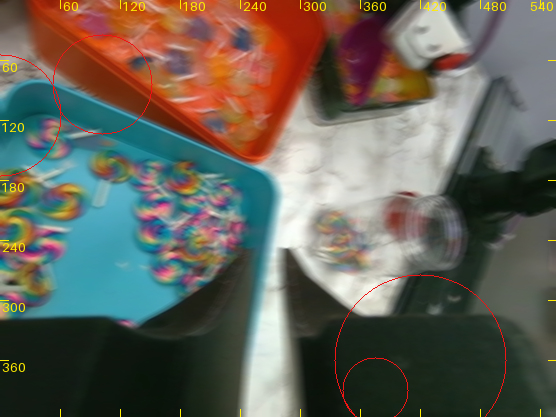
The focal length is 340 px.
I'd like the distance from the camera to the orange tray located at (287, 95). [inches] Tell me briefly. Looks like 12.7 inches.
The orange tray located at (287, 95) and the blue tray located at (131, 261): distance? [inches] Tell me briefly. Straight line: 7.9 inches.
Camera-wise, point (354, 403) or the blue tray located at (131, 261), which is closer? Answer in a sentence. Pretty sure it's point (354, 403).
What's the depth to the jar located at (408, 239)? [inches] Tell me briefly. Estimated at 10.4 inches.
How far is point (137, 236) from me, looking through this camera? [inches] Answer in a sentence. It's about 10.3 inches away.
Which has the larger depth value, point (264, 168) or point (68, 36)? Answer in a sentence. That's point (264, 168).
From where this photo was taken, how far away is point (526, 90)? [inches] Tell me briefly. Roughly 26.8 inches.
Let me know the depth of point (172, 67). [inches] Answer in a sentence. It's roughly 11.3 inches from the lens.
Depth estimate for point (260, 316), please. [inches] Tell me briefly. Estimated at 12.4 inches.
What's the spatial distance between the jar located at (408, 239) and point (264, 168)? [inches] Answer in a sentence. I get 6.0 inches.
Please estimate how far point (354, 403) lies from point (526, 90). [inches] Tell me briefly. 33.8 inches or so.
